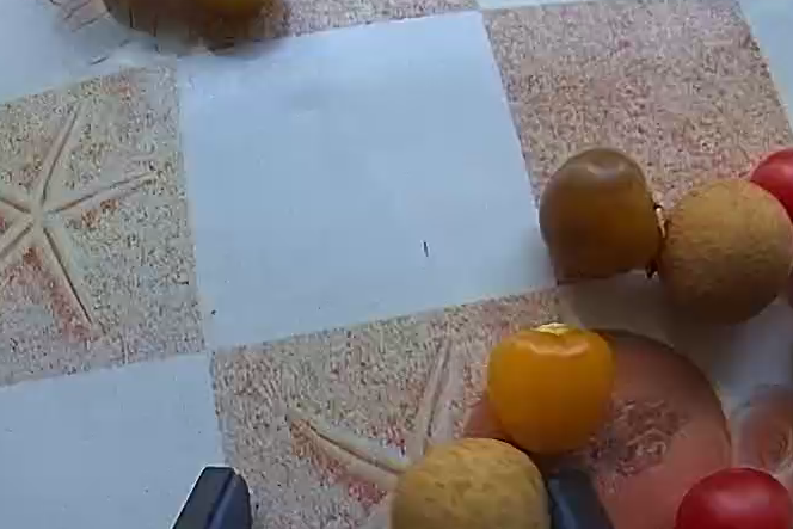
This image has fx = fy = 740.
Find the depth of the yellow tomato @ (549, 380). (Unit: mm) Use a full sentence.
The distance between the lens and the yellow tomato @ (549, 380) is 116 millimeters.
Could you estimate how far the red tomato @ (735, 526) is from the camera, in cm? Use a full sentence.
In camera coordinates, the red tomato @ (735, 526) has a depth of 11.1 centimeters.
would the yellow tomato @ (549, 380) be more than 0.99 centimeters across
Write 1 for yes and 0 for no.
1
